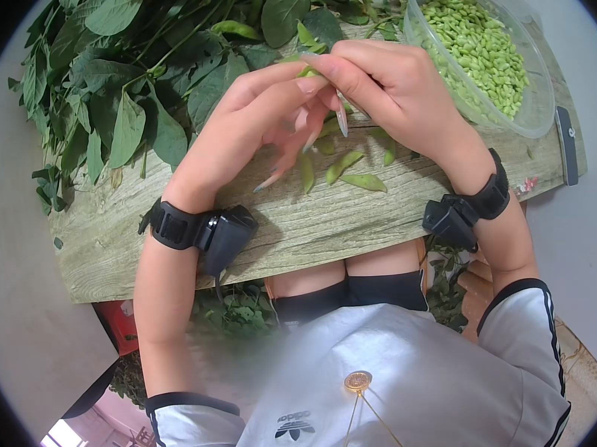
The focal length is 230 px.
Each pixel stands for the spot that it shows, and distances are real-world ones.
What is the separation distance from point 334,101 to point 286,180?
0.097m

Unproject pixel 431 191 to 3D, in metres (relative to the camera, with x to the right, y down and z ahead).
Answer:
(0.141, -0.034, 0.212)

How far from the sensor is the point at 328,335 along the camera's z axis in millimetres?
322

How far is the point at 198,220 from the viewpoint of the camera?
7.29 inches

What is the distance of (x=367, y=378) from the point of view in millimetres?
211

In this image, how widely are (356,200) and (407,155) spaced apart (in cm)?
7.2

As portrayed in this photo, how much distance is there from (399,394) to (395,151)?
259 millimetres

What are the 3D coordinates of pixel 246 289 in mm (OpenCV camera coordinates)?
(-200, 254, 840)

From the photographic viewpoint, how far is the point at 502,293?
0.185m

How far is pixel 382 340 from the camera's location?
25.1 cm

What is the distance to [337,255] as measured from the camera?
0.229 m

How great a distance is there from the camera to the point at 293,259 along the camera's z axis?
0.770ft

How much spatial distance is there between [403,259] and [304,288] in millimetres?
231

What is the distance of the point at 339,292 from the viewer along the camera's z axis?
475mm

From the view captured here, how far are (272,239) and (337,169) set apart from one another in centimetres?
9.5

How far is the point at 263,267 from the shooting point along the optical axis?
9.34 inches

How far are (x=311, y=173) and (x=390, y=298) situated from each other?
41.8 cm

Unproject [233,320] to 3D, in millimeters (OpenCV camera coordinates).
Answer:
(-281, 414, 891)
